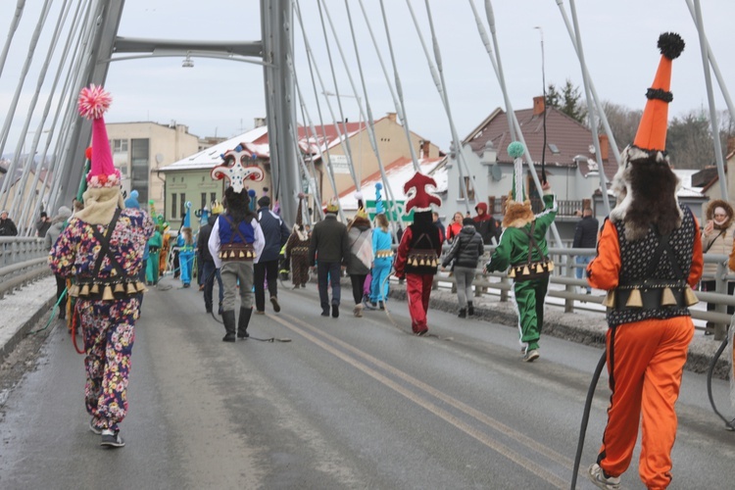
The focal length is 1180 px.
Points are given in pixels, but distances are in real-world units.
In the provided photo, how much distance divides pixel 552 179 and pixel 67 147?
34.6m

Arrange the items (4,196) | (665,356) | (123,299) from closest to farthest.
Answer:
(665,356) → (123,299) → (4,196)

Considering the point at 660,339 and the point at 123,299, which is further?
the point at 123,299

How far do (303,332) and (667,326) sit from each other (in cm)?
917

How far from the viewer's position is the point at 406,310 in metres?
19.6

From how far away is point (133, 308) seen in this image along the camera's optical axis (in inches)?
301

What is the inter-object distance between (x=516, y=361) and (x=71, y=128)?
29631mm

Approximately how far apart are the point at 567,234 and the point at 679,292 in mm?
58053

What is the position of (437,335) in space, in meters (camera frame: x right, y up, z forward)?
(0.87, -1.12, 14.63)

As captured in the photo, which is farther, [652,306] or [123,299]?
[123,299]

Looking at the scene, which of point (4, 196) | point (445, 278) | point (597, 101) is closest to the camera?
point (597, 101)

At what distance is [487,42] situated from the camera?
20016 mm

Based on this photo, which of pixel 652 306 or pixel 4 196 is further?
pixel 4 196

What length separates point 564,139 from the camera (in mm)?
68250

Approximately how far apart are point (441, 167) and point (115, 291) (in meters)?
63.7

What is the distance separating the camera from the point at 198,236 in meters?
19.2

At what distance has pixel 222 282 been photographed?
13.9 metres

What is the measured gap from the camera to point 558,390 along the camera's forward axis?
979cm

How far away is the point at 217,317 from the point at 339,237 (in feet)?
7.27

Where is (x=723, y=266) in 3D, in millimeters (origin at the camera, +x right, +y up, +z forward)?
(3622, -214, 12008)

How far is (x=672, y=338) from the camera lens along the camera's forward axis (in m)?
5.92

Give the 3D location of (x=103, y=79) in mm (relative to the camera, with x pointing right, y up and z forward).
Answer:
(-8267, 5169, 36969)

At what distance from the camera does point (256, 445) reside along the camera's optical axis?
7.34m
